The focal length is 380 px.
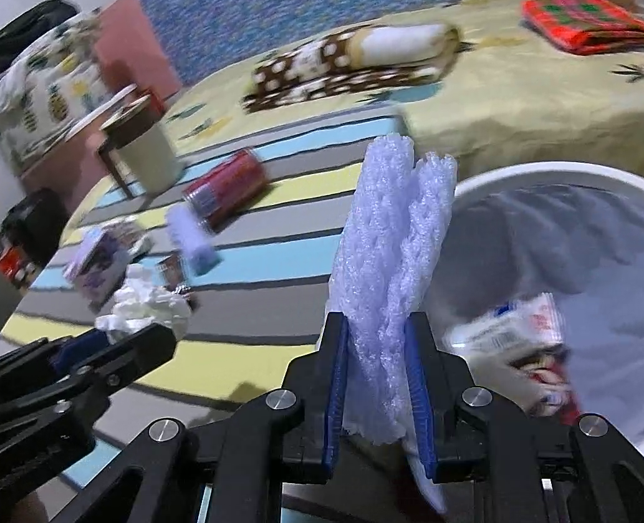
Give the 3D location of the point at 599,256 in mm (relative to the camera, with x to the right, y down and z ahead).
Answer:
(227, 0, 258)

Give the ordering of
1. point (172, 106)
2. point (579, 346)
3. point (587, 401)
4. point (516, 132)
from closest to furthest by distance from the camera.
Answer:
point (587, 401) < point (579, 346) < point (516, 132) < point (172, 106)

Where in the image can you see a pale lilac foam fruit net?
(393, 272)

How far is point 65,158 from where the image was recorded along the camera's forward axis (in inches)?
43.98

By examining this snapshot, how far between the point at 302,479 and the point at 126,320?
0.13 m

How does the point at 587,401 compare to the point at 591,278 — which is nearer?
the point at 587,401

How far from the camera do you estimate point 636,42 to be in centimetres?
48.0

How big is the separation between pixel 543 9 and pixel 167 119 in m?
1.25

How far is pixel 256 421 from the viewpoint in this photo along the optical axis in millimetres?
75

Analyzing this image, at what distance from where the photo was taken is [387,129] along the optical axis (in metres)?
0.41

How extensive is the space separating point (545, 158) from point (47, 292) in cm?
76.7

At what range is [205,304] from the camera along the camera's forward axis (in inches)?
12.09

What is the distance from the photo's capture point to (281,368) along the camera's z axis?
9.15 inches

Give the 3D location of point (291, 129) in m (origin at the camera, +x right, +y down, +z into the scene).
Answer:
(-0.045, -0.182, 0.513)

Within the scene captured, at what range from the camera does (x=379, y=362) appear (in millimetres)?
121

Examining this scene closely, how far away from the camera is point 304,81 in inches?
31.78

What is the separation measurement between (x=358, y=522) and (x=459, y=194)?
25.1 centimetres

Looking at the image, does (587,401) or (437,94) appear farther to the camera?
(437,94)
